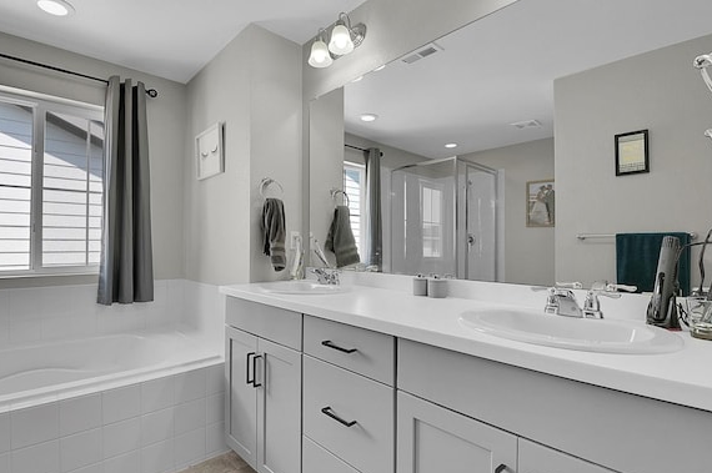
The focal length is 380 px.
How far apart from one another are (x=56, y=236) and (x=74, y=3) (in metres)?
1.45

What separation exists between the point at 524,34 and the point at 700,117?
66 cm

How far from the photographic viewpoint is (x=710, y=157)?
3.62ft

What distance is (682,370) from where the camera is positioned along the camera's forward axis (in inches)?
27.9

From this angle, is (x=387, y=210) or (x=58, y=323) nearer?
(x=387, y=210)

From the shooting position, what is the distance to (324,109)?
7.68ft

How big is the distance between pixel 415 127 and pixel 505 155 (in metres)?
0.48

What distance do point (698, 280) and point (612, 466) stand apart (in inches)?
27.1

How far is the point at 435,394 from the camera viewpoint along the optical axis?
1019 mm

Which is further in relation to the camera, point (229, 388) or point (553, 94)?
point (229, 388)

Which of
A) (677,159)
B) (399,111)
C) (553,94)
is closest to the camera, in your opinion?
(677,159)

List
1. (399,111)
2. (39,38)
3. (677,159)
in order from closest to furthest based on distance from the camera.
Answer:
(677,159) → (399,111) → (39,38)

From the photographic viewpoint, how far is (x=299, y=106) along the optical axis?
8.15 feet

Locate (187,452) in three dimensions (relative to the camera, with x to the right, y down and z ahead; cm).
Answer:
(-89, 114, 194)

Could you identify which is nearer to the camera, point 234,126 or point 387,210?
point 387,210

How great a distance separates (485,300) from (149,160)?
2.53m

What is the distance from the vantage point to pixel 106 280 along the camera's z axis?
2535 mm

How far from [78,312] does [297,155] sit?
6.14 ft

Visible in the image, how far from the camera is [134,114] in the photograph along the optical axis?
2724 mm

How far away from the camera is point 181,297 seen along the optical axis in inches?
118

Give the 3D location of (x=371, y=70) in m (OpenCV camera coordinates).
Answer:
(0.08, -0.87, 2.02)

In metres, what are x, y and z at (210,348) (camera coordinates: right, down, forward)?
(-0.93, 0.72, 2.36)

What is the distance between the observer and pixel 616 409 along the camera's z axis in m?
0.73
